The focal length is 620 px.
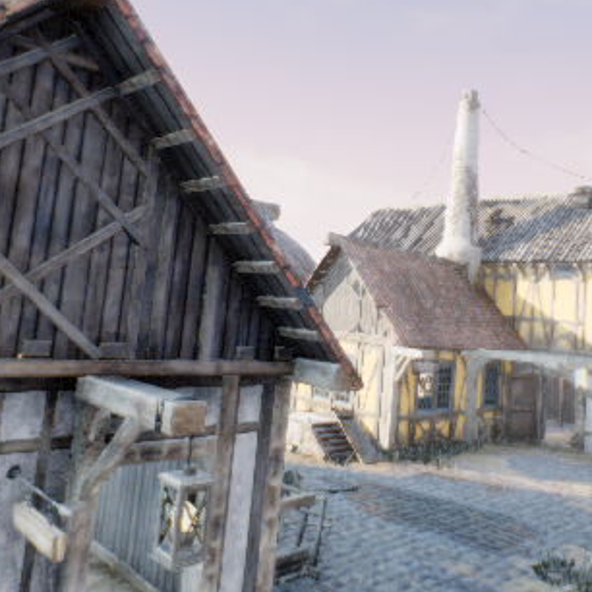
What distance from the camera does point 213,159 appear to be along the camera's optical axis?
4.99m

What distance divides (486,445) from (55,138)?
17154mm

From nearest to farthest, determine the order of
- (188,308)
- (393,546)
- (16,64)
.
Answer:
(16,64) → (188,308) → (393,546)

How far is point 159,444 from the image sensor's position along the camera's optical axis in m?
5.86

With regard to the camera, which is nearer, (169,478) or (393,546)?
(169,478)

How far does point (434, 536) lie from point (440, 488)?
10.4 ft

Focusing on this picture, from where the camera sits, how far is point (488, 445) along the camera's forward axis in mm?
19052

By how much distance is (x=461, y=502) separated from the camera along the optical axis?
13015 mm

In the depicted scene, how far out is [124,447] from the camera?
479 cm

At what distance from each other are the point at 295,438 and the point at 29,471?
470 inches

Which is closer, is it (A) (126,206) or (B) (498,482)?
(A) (126,206)

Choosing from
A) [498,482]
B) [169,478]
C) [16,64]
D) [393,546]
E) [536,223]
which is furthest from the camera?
[536,223]

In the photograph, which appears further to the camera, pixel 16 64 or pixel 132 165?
pixel 132 165

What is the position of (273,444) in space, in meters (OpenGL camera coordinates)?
(-0.21, -1.52, -6.74)

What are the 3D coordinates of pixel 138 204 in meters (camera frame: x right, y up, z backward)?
(-1.32, 0.80, -5.32)

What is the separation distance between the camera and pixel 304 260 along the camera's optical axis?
87.4ft

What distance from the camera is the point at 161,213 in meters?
5.46

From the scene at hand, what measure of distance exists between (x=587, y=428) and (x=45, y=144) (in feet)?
60.2

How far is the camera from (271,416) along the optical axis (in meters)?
6.66

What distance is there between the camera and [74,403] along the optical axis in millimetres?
5371

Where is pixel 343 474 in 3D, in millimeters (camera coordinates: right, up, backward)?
(1133, -4006, -14523)

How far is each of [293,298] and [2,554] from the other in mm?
2972

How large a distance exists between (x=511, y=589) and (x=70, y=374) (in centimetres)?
715
